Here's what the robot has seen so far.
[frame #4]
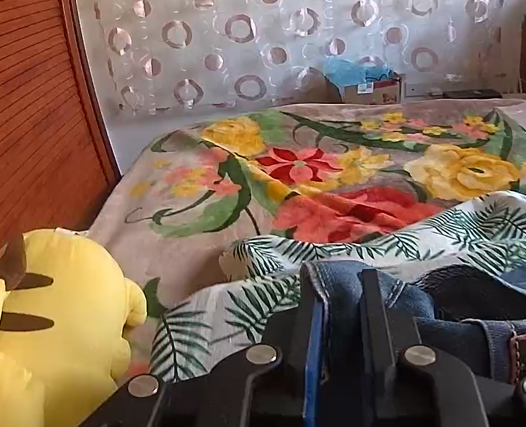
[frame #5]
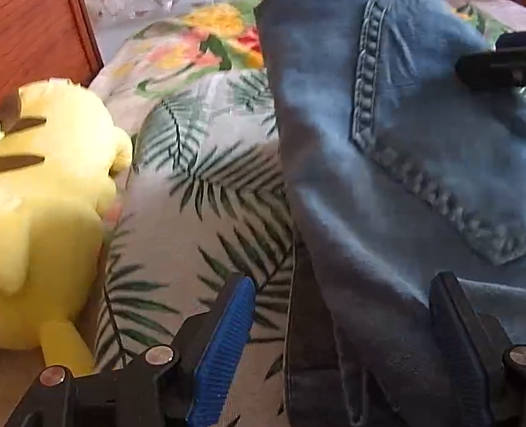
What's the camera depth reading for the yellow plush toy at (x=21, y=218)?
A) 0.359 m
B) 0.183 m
A)
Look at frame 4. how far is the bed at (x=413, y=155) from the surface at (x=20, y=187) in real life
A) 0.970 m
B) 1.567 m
A)
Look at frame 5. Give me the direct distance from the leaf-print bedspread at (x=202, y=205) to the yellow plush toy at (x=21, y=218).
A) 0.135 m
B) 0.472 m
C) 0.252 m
C)
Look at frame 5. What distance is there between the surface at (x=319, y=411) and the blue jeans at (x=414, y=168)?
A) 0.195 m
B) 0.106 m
B)
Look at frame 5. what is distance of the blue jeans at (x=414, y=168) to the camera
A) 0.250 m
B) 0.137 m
B)
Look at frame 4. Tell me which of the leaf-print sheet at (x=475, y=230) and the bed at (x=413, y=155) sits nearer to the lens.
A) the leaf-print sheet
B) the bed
A)
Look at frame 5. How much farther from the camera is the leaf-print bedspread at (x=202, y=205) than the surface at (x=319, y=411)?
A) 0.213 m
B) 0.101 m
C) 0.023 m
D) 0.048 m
B)
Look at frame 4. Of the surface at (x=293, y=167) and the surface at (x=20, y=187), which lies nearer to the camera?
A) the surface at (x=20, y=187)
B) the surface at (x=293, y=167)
A)
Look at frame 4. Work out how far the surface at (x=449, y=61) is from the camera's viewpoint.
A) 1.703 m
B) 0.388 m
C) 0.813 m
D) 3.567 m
A)
